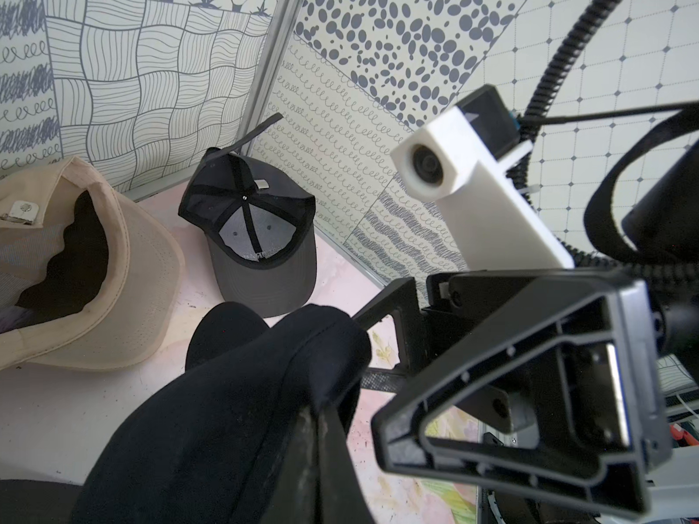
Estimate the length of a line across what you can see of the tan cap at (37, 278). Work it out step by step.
Actual size ≈ 17.2 cm
Opposite edges: (24, 170), (48, 364)
Size in the image = √((48 - 24)² + (364 - 170)²) = 195 px
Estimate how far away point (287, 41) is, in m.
0.59
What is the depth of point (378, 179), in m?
0.64
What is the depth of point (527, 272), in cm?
12.4
